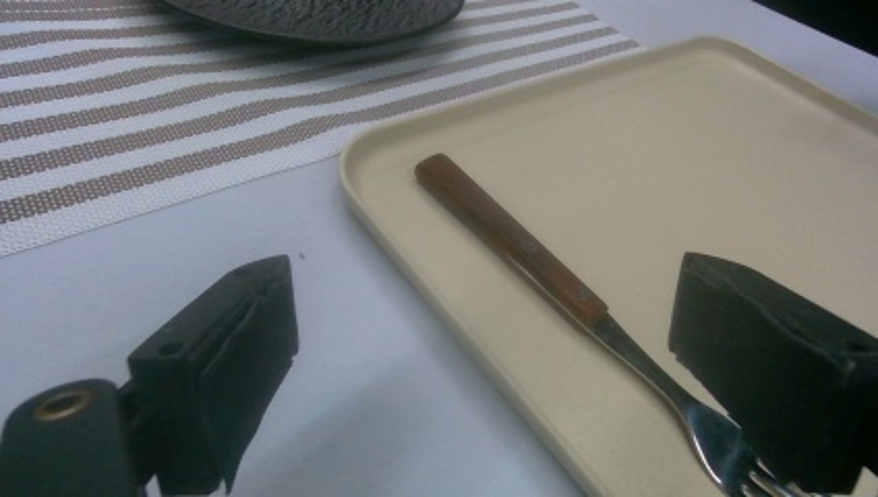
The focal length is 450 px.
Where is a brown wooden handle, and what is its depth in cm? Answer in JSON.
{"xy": [444, 179], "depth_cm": 19.5}
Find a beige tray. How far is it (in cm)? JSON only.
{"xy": [665, 152], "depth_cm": 26.2}
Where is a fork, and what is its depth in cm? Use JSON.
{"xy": [740, 475], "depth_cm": 14.0}
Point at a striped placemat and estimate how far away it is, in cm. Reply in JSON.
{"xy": [160, 108], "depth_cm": 20.4}
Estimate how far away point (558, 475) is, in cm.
13.5
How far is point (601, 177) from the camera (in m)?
0.234
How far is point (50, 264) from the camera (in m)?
0.147
